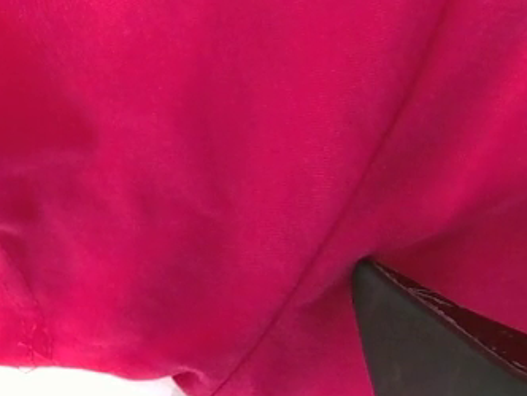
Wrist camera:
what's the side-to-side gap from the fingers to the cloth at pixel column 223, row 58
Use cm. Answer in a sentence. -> The off-center distance of the cloth from the gripper centerline is 1.2 centimetres to the right.
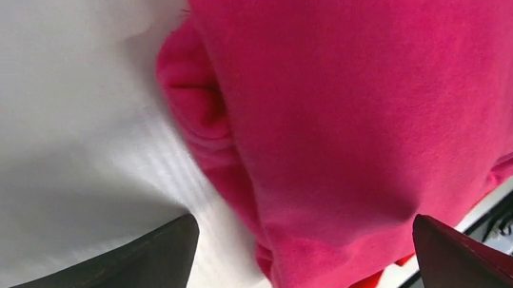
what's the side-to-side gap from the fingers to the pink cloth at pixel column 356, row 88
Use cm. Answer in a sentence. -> The off-center distance of the pink cloth from the gripper centerline is 1.6 centimetres to the right.
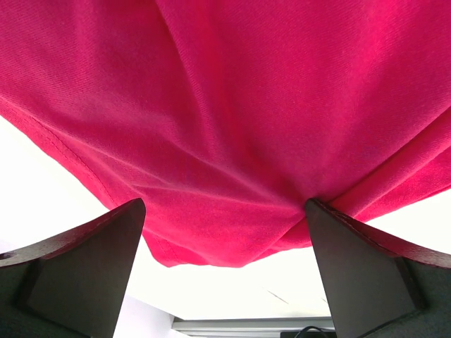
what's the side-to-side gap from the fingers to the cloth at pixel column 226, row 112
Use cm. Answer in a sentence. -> The off-center distance of the cloth from the gripper centerline is 0.3 centimetres to the right.
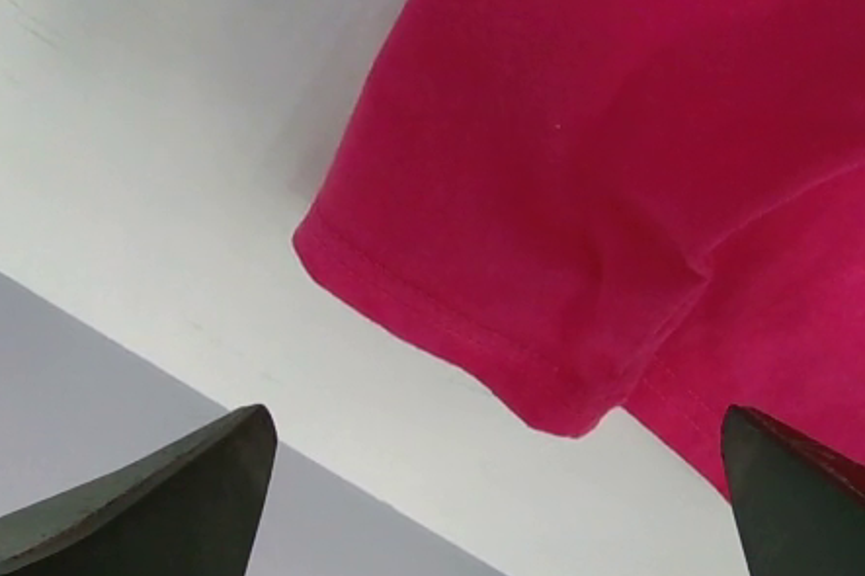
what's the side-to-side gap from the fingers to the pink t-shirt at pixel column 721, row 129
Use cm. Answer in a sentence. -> The off-center distance of the pink t-shirt from the gripper centerline is 4.4 centimetres to the right.
